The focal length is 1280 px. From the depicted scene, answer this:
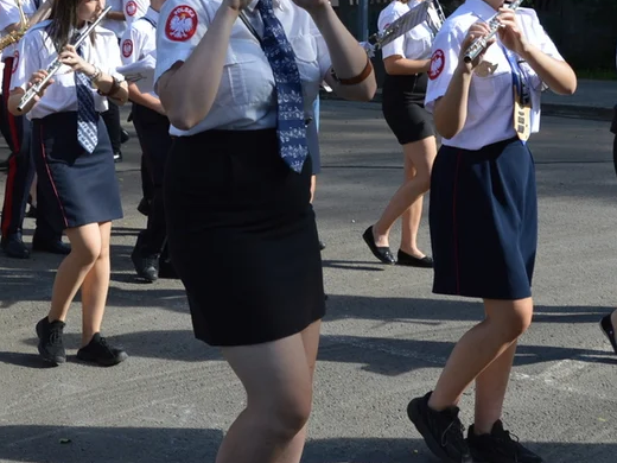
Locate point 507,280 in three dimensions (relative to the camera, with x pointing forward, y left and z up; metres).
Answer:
(4.54, -0.70, -0.17)

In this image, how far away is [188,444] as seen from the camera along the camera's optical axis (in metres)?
5.05

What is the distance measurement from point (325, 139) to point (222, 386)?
9245 mm

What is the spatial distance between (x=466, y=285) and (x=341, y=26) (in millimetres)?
1340

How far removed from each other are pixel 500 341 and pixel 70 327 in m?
2.95

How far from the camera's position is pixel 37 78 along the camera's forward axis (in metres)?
5.99

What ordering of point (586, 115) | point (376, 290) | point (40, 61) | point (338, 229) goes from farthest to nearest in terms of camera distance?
point (586, 115) → point (338, 229) → point (376, 290) → point (40, 61)

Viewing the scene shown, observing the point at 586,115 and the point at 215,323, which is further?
the point at 586,115

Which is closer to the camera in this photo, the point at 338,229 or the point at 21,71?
the point at 21,71

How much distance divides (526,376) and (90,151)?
2313mm

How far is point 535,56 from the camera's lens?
447 centimetres

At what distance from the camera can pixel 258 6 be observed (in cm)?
348

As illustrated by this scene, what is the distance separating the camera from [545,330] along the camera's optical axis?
22.2 ft

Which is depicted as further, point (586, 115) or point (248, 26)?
point (586, 115)

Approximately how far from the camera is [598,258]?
8.44 meters

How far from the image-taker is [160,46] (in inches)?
138

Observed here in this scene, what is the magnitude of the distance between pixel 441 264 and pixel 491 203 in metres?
0.30

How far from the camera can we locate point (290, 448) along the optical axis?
3.74m

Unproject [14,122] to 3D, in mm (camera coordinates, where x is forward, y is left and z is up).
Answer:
(8058, 1870, 691)

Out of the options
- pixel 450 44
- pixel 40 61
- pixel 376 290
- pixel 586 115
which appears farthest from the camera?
pixel 586 115

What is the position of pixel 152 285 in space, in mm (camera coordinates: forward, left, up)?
(7823, 958, -331)

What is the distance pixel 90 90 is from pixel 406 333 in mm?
2046

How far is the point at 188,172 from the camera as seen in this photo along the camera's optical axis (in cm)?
347
